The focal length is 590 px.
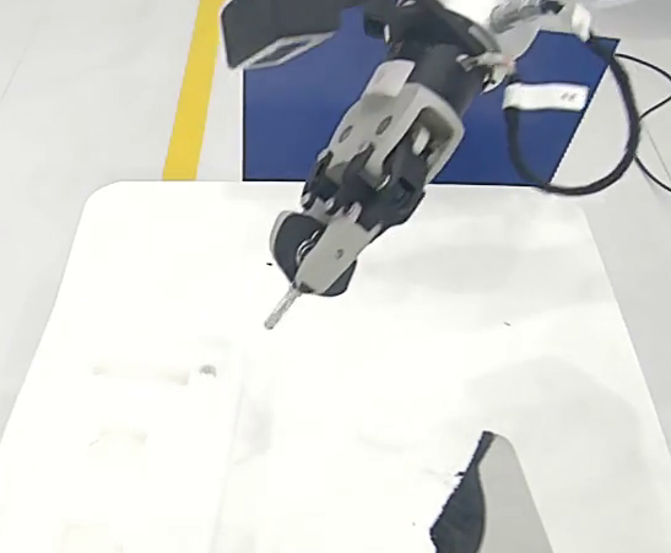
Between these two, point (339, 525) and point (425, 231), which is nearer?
point (339, 525)

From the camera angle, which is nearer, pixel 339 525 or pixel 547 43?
pixel 339 525

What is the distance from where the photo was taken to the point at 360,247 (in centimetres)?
35.8

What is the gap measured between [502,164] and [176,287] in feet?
1.511

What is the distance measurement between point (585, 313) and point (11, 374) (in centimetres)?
111.3

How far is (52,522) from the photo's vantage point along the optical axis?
41.3cm

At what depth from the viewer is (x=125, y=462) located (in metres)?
0.463

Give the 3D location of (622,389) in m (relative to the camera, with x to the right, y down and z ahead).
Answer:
(0.270, 0.109, 0.625)

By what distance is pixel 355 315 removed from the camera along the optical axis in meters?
0.651

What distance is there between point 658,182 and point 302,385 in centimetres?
165.1

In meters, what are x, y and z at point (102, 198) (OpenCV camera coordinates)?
(-0.291, -0.107, 0.739)

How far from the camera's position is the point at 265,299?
2.141 feet

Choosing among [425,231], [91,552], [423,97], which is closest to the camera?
[423,97]

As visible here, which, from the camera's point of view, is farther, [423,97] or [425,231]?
[425,231]

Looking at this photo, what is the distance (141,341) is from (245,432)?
0.136 m

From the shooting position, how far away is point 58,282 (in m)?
1.410

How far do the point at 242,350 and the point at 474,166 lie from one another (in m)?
0.454

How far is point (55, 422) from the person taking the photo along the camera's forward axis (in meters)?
0.479

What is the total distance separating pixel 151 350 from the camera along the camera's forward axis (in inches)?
21.83

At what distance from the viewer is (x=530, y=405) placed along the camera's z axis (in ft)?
1.962

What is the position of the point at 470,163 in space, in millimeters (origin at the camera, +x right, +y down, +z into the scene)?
(167, -140, 866)

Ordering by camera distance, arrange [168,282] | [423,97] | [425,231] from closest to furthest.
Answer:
1. [423,97]
2. [168,282]
3. [425,231]

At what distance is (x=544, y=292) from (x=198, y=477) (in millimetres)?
430
